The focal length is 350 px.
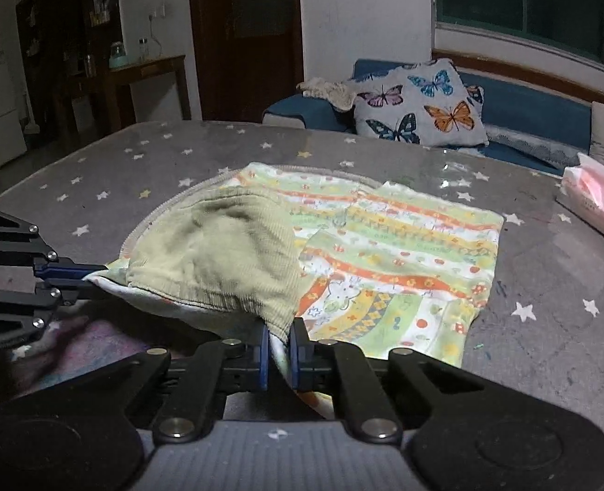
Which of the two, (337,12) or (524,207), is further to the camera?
(337,12)

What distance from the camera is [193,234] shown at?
0.572 feet

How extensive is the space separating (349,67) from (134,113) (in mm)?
1973

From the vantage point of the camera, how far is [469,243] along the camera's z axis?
0.31m

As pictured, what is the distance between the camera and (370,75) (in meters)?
1.55

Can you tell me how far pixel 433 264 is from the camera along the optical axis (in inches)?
11.50

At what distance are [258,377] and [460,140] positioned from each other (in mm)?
1518

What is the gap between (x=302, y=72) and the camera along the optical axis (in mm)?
1960

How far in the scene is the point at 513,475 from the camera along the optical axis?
0.04 metres

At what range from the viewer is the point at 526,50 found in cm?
162.7

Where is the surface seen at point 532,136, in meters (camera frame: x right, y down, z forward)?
(1.207, -0.555, 1.443)

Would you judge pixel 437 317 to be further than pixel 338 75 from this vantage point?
No

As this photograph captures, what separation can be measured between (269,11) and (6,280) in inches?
93.30

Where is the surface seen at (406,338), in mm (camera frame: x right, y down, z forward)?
(68, 60, 211)

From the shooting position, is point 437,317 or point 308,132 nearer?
point 437,317

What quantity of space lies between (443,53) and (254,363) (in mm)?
2215

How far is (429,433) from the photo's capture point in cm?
5.4

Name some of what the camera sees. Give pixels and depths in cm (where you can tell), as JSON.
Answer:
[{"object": "garment", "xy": [370, 256], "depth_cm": 31.0}, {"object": "tissue pack", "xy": [603, 205]}, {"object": "table", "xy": [556, 340], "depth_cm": 21.4}]
